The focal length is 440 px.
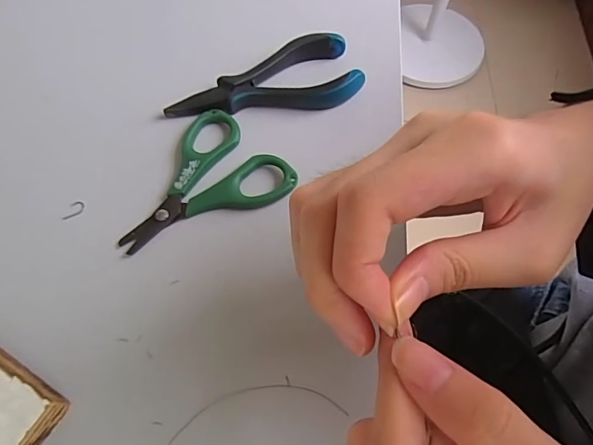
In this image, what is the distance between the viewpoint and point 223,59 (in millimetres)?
580

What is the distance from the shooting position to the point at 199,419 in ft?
0.662

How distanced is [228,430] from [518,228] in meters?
0.149

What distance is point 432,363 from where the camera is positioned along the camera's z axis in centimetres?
12.6

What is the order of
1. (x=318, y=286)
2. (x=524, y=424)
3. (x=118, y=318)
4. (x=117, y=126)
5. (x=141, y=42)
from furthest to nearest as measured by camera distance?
(x=117, y=126)
(x=141, y=42)
(x=118, y=318)
(x=318, y=286)
(x=524, y=424)

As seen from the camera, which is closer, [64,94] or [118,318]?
[118,318]

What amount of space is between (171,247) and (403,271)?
14.4 centimetres

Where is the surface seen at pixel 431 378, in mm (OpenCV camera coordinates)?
(38, 44, 124)

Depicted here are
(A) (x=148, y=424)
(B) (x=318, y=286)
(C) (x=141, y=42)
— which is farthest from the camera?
(C) (x=141, y=42)

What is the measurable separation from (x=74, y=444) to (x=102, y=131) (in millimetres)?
515

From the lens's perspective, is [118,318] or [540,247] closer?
[540,247]

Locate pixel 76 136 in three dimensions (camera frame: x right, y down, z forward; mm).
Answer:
(-301, -118, 615)

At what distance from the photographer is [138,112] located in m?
0.629

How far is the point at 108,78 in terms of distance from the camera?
1.948 feet

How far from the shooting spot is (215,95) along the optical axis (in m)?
0.273

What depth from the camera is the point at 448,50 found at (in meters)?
1.392

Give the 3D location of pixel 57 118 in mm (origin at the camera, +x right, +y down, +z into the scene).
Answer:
(-315, -138, 594)

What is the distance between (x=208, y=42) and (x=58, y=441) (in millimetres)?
487

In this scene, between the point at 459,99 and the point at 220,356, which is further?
the point at 459,99

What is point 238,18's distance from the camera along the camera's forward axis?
524mm

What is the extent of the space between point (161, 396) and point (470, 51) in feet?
4.907

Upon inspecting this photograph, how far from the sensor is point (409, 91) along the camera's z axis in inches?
50.76

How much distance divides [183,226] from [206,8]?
1.255 ft
